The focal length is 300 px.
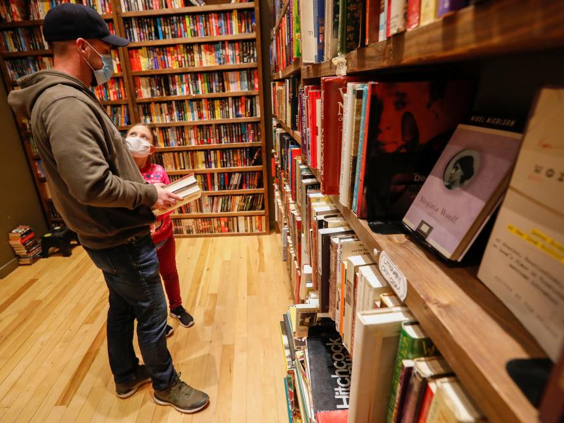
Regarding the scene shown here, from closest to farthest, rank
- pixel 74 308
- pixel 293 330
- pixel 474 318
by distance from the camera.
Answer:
pixel 474 318 → pixel 293 330 → pixel 74 308

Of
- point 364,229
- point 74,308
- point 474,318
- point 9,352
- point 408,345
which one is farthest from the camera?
point 74,308

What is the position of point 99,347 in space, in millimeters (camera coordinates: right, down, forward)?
(-1160, 863, 1900)

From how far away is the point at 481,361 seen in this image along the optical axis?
12.7 inches

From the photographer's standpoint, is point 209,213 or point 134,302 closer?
point 134,302

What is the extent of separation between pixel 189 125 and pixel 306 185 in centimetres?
236

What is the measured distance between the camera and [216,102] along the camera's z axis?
10.3 feet

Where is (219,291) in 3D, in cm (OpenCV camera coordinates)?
(-50, 64, 245)

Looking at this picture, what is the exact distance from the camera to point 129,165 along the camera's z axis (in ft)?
3.95

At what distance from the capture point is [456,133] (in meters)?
0.55

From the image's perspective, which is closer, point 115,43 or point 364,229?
point 364,229

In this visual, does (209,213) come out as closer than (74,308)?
No

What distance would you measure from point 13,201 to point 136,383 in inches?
96.2

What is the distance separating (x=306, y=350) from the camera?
111 cm

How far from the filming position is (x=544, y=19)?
0.24 meters

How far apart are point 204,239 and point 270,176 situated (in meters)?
1.02

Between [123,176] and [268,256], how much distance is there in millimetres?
1935

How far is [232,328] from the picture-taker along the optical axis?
2.05m

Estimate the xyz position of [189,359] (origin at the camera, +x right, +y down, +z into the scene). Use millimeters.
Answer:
(-561, 890, 1819)

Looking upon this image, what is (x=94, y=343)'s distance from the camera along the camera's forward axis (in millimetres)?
1929

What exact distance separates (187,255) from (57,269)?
1183mm

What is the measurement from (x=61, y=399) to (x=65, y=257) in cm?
184

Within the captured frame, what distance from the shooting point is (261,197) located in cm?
345
